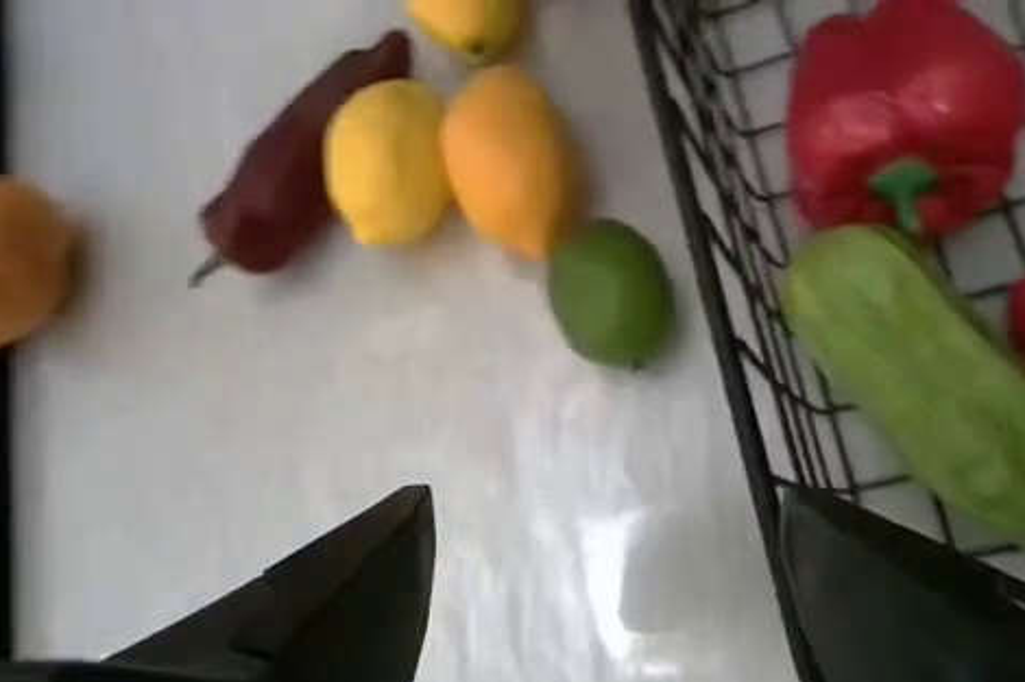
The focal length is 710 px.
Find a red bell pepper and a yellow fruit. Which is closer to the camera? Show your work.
Red bell pepper: at (908, 94), depth ≈ 19.6 cm
Yellow fruit: at (384, 166), depth ≈ 27.2 cm
Comparison: 19.6 < 27.2
Closer: red bell pepper
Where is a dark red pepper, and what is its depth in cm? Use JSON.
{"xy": [267, 214], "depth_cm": 29.8}
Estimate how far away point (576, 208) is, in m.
0.286
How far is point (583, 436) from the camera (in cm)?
27.9
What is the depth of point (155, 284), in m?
0.349
